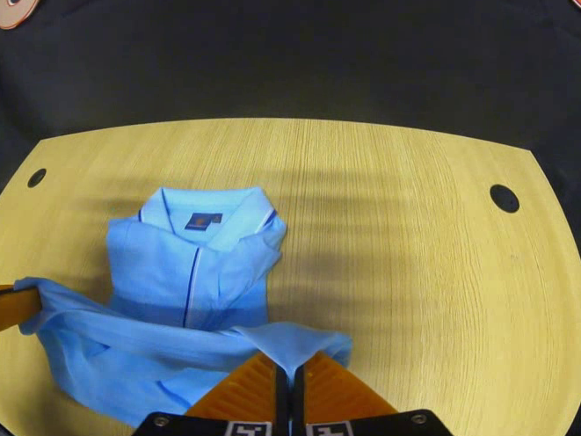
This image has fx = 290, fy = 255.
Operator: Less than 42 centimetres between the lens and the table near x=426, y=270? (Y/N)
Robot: Y.
